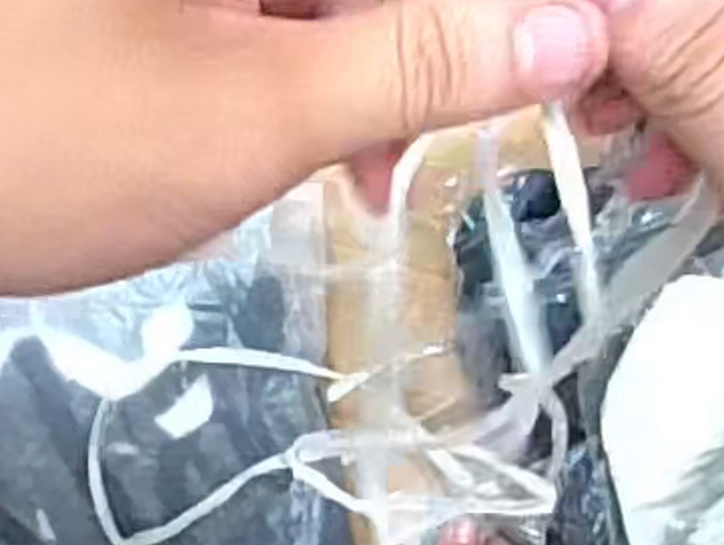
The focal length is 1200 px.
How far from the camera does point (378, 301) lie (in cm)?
72.3

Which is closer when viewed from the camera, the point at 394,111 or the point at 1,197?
the point at 1,197

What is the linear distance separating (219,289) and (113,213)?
19.42 inches

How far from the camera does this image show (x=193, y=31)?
16.7 centimetres

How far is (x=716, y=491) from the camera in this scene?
2.152 feet

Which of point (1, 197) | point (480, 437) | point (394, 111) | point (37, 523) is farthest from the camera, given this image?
point (480, 437)

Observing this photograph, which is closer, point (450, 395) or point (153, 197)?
point (153, 197)

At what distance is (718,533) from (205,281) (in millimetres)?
304

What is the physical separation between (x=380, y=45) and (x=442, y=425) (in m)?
0.554

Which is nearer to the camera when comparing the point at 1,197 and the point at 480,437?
the point at 1,197

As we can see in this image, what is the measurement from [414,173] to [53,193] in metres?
0.552

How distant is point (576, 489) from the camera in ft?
2.212

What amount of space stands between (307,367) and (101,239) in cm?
50.3

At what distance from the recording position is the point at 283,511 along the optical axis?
652 millimetres

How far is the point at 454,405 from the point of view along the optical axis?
2.363ft

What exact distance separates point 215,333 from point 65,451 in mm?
104

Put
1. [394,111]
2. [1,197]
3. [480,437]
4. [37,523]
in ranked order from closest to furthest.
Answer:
[1,197] → [394,111] → [37,523] → [480,437]

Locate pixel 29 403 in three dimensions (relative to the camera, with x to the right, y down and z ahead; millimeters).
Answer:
(-180, 71, 636)

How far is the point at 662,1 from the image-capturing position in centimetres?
19.2

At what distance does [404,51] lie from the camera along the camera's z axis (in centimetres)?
18.5

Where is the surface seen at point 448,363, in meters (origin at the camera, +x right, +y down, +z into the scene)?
(0.051, 0.054, 0.721)

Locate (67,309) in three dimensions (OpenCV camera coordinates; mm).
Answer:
(-160, 20, 644)

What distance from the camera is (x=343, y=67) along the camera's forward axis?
0.179m
